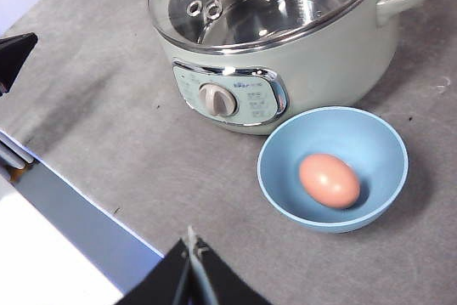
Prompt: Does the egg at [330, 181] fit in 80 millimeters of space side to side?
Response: yes

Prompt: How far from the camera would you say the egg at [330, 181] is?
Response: 333 millimeters

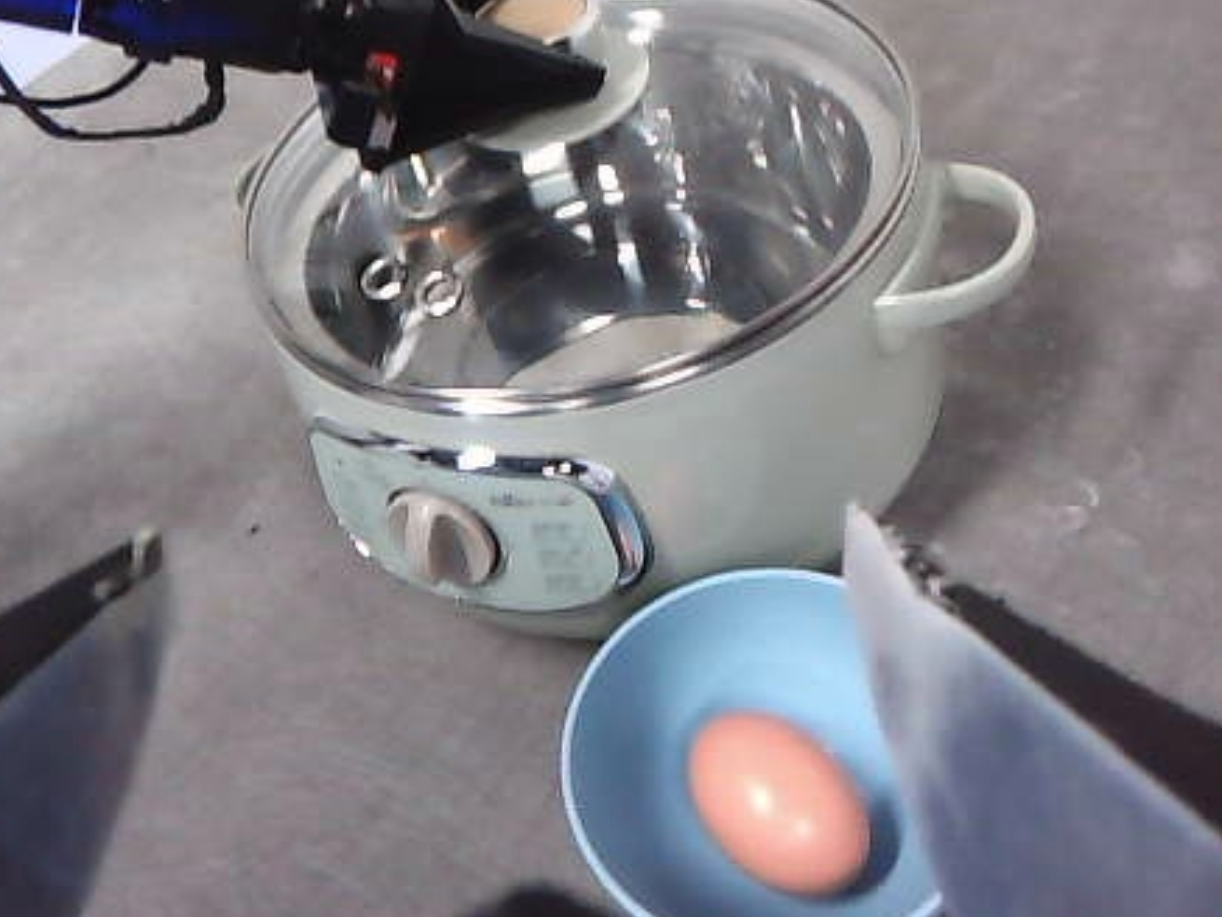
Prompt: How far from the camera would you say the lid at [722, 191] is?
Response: 517 millimeters

